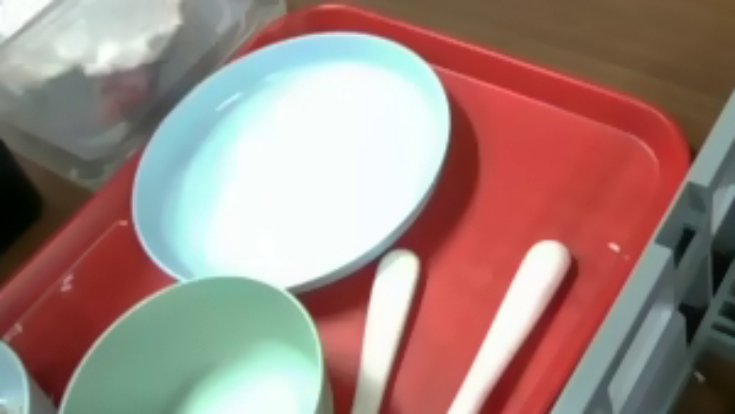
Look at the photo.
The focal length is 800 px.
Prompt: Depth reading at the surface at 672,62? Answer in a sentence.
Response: I'd estimate 17.2 inches.

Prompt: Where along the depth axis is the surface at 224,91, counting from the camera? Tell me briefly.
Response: 20.2 inches.

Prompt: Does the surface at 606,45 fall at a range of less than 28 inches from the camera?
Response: yes

